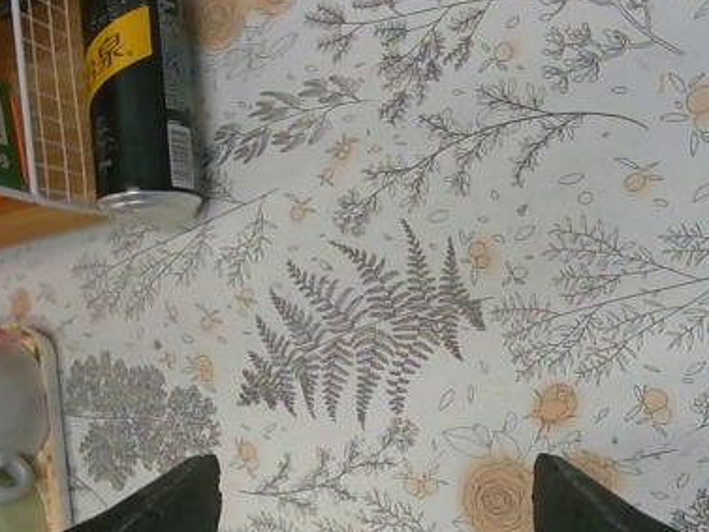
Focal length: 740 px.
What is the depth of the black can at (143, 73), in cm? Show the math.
Actual span: about 5.8 cm
Endpoints: (87, 78), (196, 70)
Span in the image = sqrt((196 - 87)^2 + (78 - 70)^2) = 109 px
Distance from the camera = focal length * actual span / span in the image = 740 * 5.8 / 109 = 39.4 cm
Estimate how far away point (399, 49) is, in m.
0.372
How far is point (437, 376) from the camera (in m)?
0.376
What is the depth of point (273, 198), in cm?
41.2
